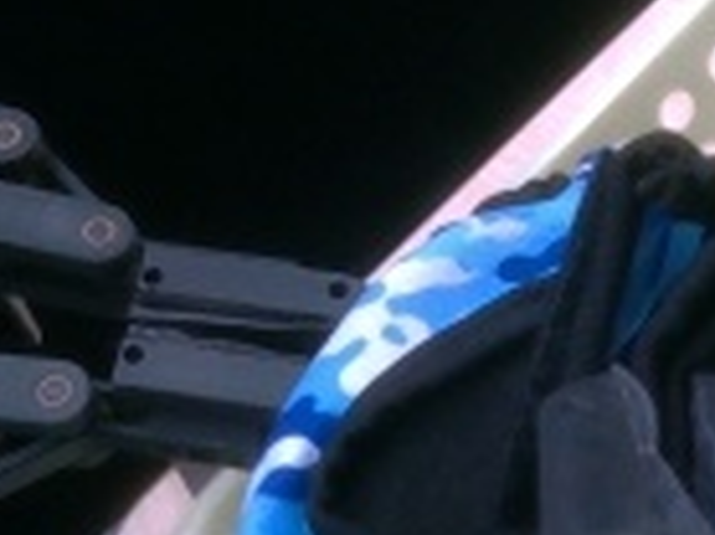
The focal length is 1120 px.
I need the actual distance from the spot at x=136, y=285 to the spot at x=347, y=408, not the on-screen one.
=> Approximately 6.3cm.
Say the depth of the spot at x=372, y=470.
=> I'd estimate 12.9cm.
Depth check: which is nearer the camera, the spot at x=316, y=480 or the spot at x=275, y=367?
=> It looks like the spot at x=316, y=480 is nearer.
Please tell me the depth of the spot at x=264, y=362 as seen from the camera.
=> I'd say 17.6cm.
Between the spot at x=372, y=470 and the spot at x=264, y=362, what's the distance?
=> Roughly 5.1cm.
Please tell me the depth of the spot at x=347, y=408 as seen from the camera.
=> Roughly 13.7cm.
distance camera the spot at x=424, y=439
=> 13.0cm or so.
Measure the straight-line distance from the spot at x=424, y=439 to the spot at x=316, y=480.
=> Best guess: 1.3cm.
